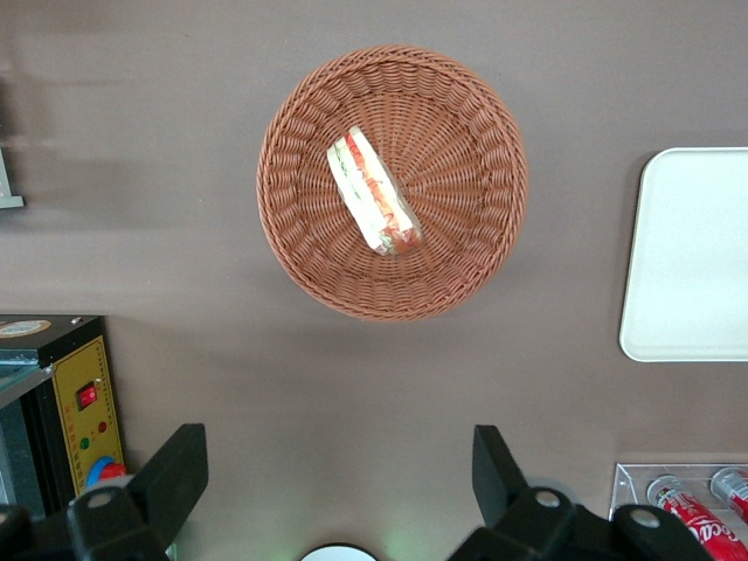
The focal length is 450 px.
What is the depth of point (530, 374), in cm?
60.3
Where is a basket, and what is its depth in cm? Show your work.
Position in the image: (293, 246)
Opposite edges: (391, 46), (391, 320)
Apparent span = 320 − 46 = 274 px
Actual span ≈ 28.9 cm
Depth = focal length × actual span / apparent span = 450 × 28.9 / 274 = 47.5 cm
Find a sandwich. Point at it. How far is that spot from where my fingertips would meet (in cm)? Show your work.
Where the fingertips would meet: pixel (343, 431), depth ≈ 16.3 cm
Sandwich: pixel (372, 193), depth ≈ 44.8 cm
Ahead = object depth − fingertip depth = 44.8 − 16.3 = 28.5 cm
Right of the fingertips ≈ 0.7 cm
Down from the fingertips ≈ -14.4 cm
Straight-line distance = √(ahead² + right² + down²) = √(28.5² + 0.7² + (-14.4)²) = 31.9 cm
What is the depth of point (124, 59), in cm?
51.2
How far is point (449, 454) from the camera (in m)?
0.638
